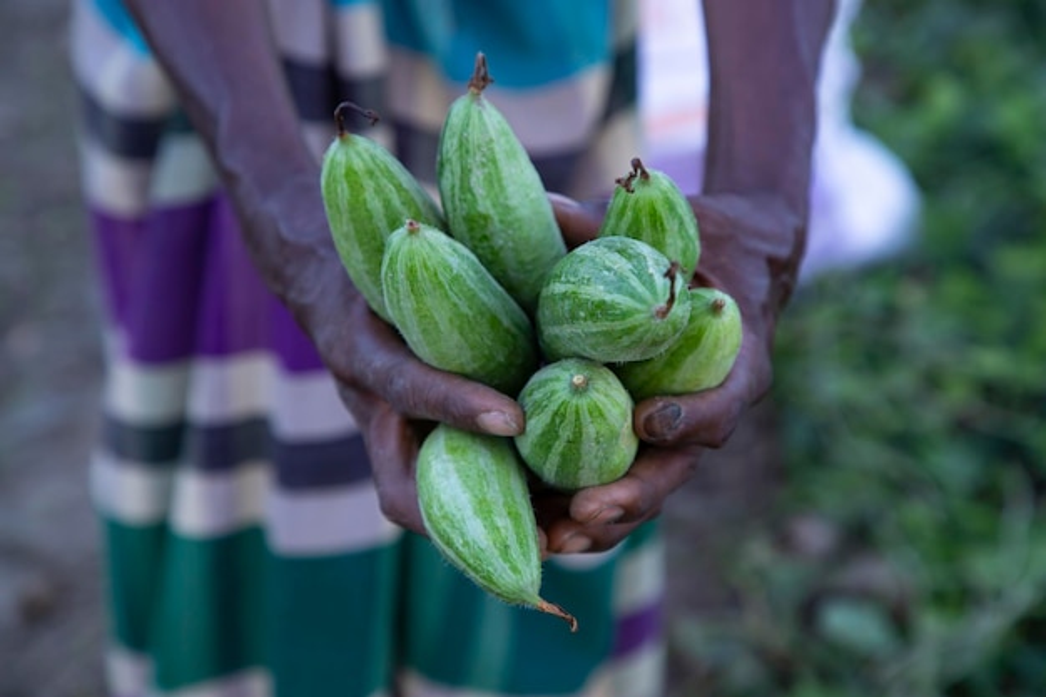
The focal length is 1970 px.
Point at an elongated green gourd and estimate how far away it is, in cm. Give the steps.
Pixel: (497, 194)
Edges: (477, 57), (533, 308)
Span in pixels = √((533 - 477)² + (308 - 57)²) = 257 px
Real span ≈ 9.3 cm
Depth = focal length · real span / span in pixels = 1970 · 9.3 / 257 = 71.3 cm
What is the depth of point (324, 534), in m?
0.890
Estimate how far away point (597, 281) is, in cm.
67.8
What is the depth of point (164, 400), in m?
0.922
